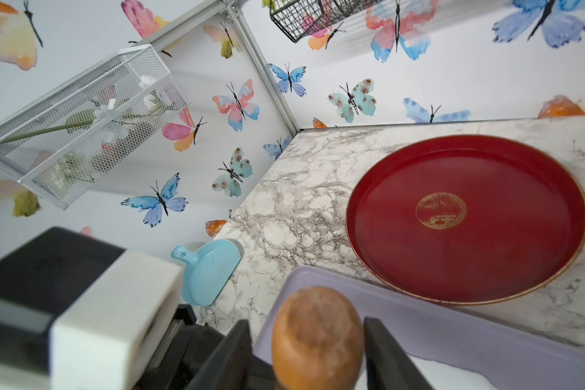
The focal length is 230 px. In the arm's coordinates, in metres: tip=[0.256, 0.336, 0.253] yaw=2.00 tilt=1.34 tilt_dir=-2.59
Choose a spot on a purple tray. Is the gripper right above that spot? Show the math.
Purple tray: pixel (545, 374)
Going straight down, the gripper lands at: (303, 335)
Offset right in the image ≈ 0.140 m
Offset up in the image ≈ 0.027 m (as if seen from straight overhead; perspective puts the point's pixel below the landing spot)
Image right, in the arm's axes = (cos(yaw), sin(yaw)) = (cos(2.00), sin(2.00)) = (-0.416, 0.909)
Image up, in the arm's axes = (-sin(yaw), cos(yaw)) = (-0.909, -0.416)
Move = offset right × image right + offset up × image up = 0.140 × (-0.416, 0.909) + 0.027 × (-0.909, -0.416) = (-0.083, 0.116) m
Goal = tip + move = (0.256, 0.336) + (-0.083, 0.116) = (0.173, 0.452) m
Length of the move = √((-0.083)² + 0.116²) = 0.143 m
Lined up (within 0.02 m)? 0.143 ≥ 0.02, so no
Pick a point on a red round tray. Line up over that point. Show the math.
Red round tray: pixel (468, 218)
Going straight down, the gripper lands at: (303, 335)
Offset right in the image ≈ 0.158 m
Offset up in the image ≈ 0.207 m
Image right, in the arm's axes = (cos(yaw), sin(yaw)) = (cos(2.00), sin(2.00)) = (-0.416, 0.909)
Image up, in the arm's axes = (-sin(yaw), cos(yaw)) = (-0.909, -0.416)
Move = offset right × image right + offset up × image up = 0.158 × (-0.416, 0.909) + 0.207 × (-0.909, -0.416) = (-0.254, 0.058) m
Goal = tip + move = (0.256, 0.336) + (-0.254, 0.058) = (0.002, 0.394) m
Length of the move = √((-0.254)² + 0.058²) = 0.261 m
Already lined up (within 0.02 m)? 0.261 ≥ 0.02, so no
